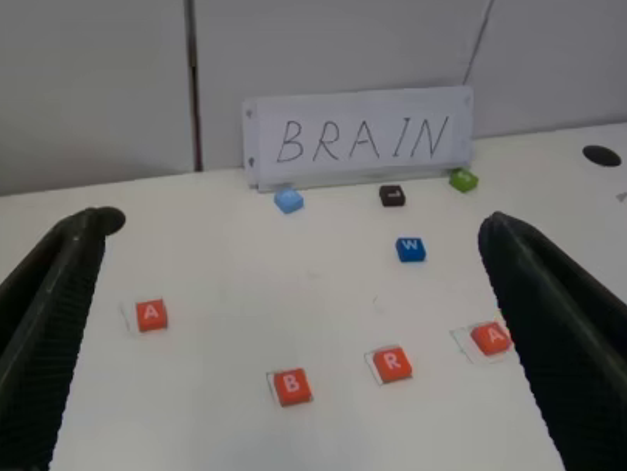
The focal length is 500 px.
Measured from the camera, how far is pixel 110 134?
651 millimetres

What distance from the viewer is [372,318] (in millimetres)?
586

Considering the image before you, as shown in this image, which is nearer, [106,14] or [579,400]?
[579,400]

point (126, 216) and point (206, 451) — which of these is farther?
point (126, 216)

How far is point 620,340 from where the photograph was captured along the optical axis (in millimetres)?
93

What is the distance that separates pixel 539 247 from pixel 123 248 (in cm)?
57.8

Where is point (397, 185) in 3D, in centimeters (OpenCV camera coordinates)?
(11.7, -7.2, 73.9)

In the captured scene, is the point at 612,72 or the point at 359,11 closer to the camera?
the point at 359,11

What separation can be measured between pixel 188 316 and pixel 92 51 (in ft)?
1.10

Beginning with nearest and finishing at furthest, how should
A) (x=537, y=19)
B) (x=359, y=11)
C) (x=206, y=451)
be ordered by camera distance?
1. (x=206, y=451)
2. (x=359, y=11)
3. (x=537, y=19)

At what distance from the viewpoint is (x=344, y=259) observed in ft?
2.12

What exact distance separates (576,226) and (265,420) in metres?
0.52

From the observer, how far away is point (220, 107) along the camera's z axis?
0.67 meters

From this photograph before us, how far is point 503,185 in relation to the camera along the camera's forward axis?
2.610ft

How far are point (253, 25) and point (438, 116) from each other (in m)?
0.31

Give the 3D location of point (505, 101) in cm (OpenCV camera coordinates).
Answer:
(30.1, -21.3, 84.3)

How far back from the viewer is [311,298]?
23.43 inches

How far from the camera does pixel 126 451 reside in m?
0.44

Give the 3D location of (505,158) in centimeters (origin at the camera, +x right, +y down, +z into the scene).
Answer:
(30.4, -12.2, 84.8)

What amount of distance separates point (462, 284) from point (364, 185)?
0.680ft

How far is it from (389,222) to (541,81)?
1.192 feet

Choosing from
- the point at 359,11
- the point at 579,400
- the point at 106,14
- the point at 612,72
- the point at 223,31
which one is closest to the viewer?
the point at 579,400

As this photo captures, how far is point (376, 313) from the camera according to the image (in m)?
0.59
